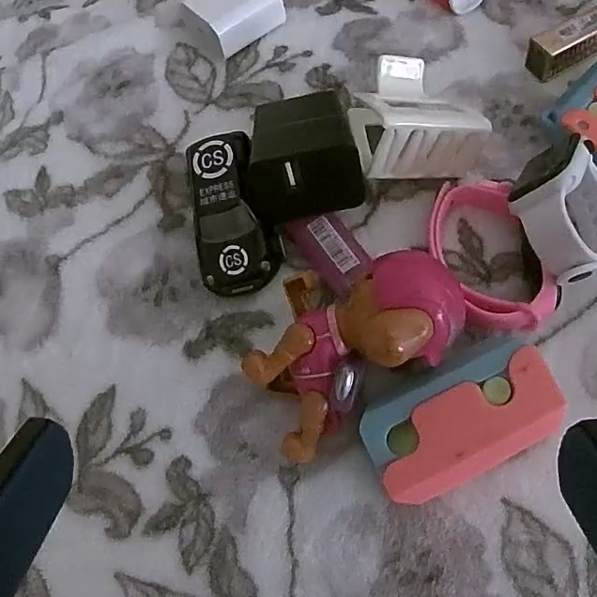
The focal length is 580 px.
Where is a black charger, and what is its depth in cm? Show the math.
Location: (306, 168)
Endpoints: (244, 172), (355, 144)
Apparent span = √((355 − 244)² + (172 − 144)²) = 114 px
True span ≈ 4.4 cm
Depth = focal length × true span ÷ apparent span = 580 × 4.4 ÷ 114 = 22.4 cm
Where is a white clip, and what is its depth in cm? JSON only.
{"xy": [419, 135], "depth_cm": 21.8}
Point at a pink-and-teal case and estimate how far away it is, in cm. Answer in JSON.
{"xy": [466, 421], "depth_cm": 18.6}
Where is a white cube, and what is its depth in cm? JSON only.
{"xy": [233, 13], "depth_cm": 27.8}
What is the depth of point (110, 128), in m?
0.29
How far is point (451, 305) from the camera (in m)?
0.18
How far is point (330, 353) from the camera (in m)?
0.20
